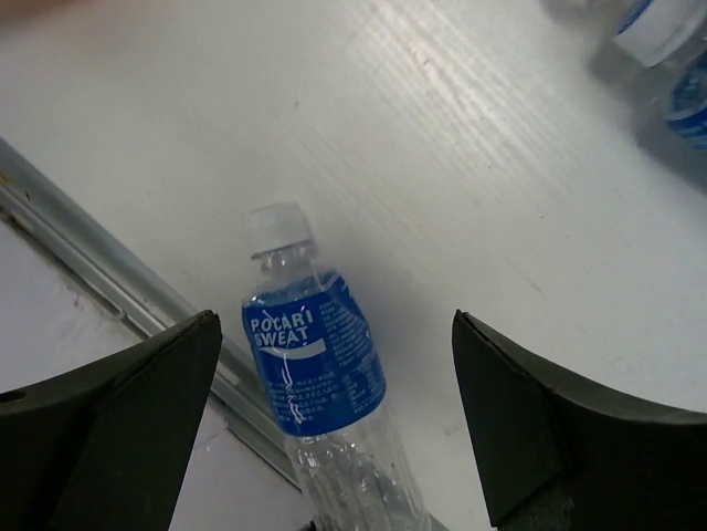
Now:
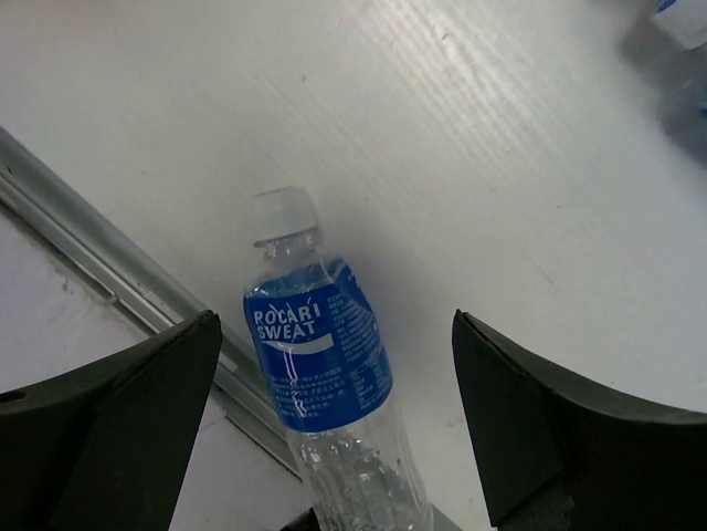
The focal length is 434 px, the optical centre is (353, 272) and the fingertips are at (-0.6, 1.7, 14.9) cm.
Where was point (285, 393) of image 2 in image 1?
[281, 398]
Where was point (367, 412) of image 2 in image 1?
[360, 415]
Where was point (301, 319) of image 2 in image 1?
[294, 325]
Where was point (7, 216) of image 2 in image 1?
[23, 237]
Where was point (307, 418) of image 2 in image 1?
[303, 422]
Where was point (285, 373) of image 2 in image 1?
[281, 378]
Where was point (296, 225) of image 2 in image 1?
[290, 237]
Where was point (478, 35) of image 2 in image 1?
[456, 60]
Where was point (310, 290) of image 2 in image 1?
[303, 298]
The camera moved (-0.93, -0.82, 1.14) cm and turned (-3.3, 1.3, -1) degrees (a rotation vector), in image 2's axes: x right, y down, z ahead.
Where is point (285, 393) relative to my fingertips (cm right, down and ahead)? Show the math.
Match in image 1: (281, 398)
Lens distortion: small
Without the rotation = (281, 398) rotated by (3.3, -1.3, 1) degrees = (270, 370)
Disparity in y = 370 − 393 = -23 px
Pixels from centre = 370 − 272 = 98 px
Depth = (focal length × move down − pixels from centre × move ahead) / disparity = (434 × (-0.82) − 98 × 1.14) / (-23) = (-355.88 − 111.72) / (-23) = -467.6 / (-23) = 20.3 cm
Right of the camera = (x − centre x) × depth / focal length = (285 − 353) × 20.3 / 434 = -3.2 cm
Down from the camera = (y − centre y) × depth / focal length = (393 − 272) × 20.3 / 434 = 5.7 cm
Offset = (right, down, depth) − fingertips = (-3.2, 5.7, 20.3) − (-0.6, 1.7, 14.9) = (-2.6, 4.0, 5.4) cm
Between the fingers? no
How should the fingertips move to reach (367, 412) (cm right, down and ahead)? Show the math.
Match in image 1: (360, 415)
Lens distortion: small
Without the rotation = (360, 415) rotated by (3.3, -1.3, 1) degrees = (348, 388)
Disparity in y = 388 − 412 = -24 px
Pixels from centre = 388 − 272 = 116 px
Depth = (focal length × move down − pixels from centre × move ahead) / disparity = (434 × (-0.82) − 116 × 1.14) / (-24) = (-355.88 − 132.24) / (-24) = -488.12 / (-24) = 20.3 cm
Right of the camera = (x − centre x) × depth / focal length = (367 − 353) × 20.3 / 434 = 0.7 cm
Down from the camera = (y − centre y) × depth / focal length = (412 − 272) × 20.3 / 434 = 6.5 cm
Offset = (right, down, depth) − fingertips = (0.7, 6.5, 20.3) − (-0.6, 1.7, 14.9) = (1.3, 4.8, 5.4) cm
Between the fingers? no
